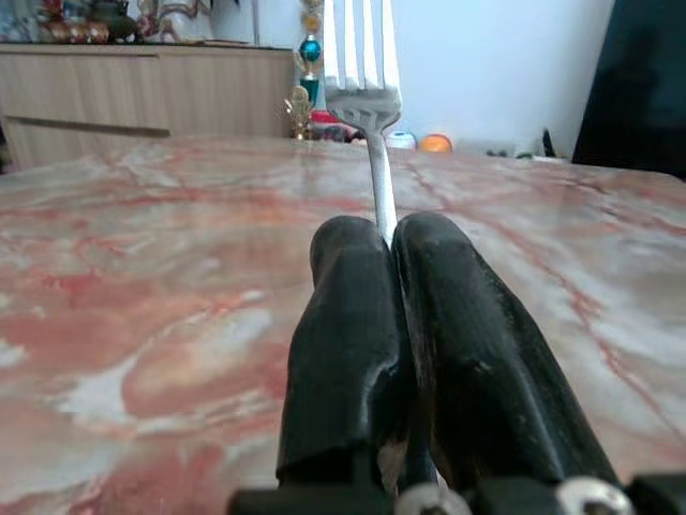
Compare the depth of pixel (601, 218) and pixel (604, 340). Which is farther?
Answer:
Pixel (601, 218)
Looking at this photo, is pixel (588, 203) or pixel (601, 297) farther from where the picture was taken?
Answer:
Pixel (588, 203)
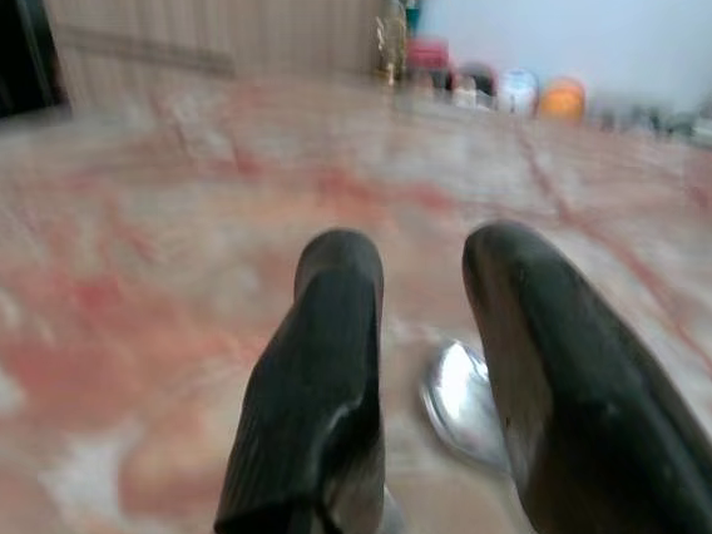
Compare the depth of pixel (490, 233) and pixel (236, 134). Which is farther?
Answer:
Pixel (236, 134)
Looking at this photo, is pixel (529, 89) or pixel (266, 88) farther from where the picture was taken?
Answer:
Pixel (529, 89)
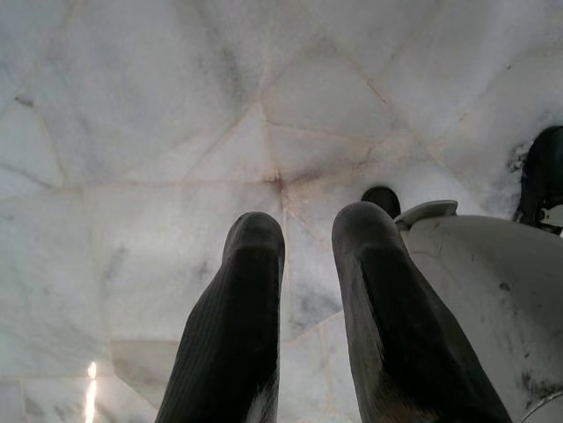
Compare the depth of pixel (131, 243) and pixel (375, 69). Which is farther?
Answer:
Pixel (131, 243)
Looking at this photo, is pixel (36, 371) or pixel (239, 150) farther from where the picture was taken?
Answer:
Pixel (36, 371)
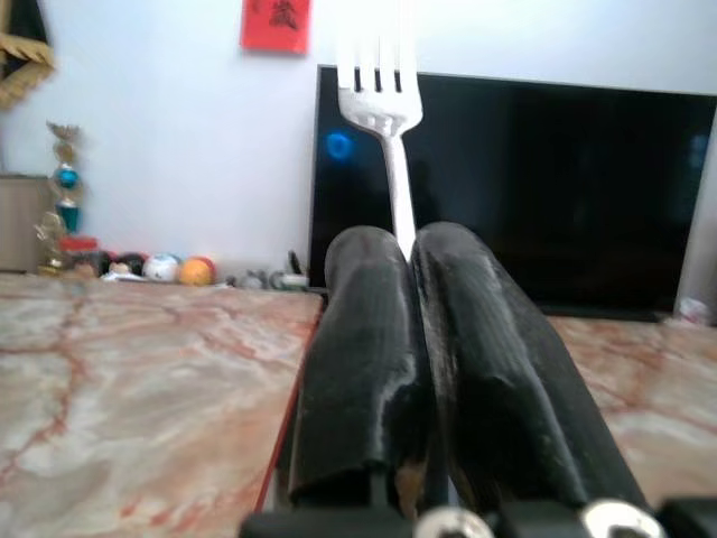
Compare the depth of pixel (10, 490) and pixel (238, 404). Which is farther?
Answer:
Pixel (238, 404)
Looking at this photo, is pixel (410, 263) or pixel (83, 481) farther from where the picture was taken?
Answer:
Pixel (83, 481)
